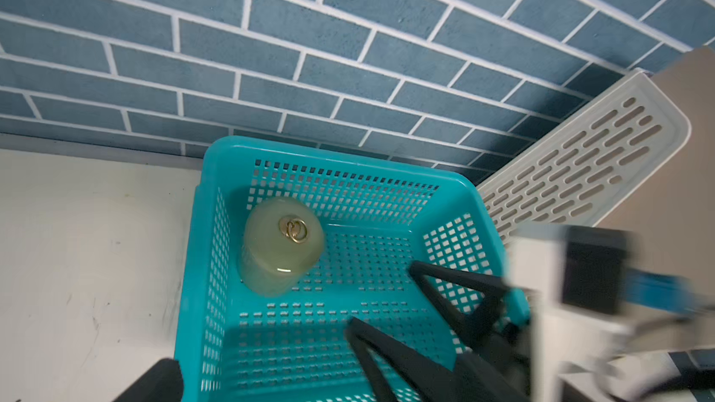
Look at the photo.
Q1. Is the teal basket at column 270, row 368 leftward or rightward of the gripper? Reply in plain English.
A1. The lateral correction needed for the teal basket at column 270, row 368 is to the left.

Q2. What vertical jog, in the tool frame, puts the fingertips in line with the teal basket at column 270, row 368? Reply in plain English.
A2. For the arm to point straight at the teal basket at column 270, row 368, its up/down shift in the gripper's frame is 20 centimeters down.

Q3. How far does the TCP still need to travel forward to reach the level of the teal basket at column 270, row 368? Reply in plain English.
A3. The approach-axis offset between the TCP and the teal basket at column 270, row 368 is 13 centimeters.

